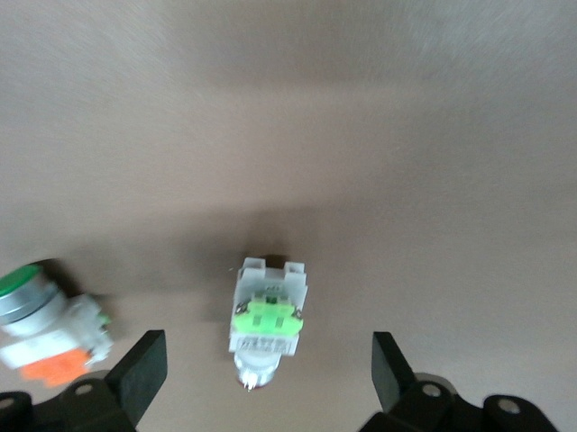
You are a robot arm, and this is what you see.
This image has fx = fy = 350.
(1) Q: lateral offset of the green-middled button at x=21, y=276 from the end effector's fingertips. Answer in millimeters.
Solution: left 125 mm
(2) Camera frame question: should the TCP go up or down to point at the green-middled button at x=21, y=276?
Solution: up
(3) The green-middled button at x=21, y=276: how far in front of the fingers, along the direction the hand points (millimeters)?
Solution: 12 mm
